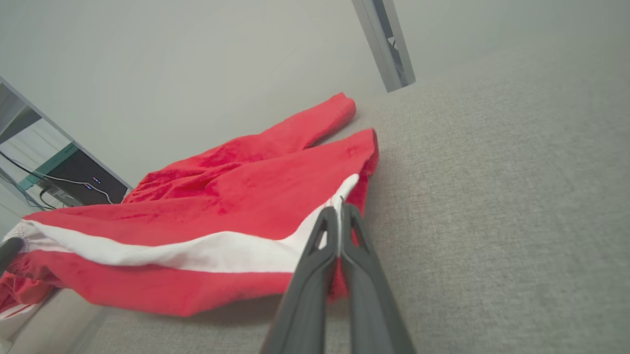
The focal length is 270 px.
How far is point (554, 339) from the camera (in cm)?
8.7
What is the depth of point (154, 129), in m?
0.78
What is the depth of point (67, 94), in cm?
73.4
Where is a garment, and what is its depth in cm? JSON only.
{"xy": [185, 250], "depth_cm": 15.1}
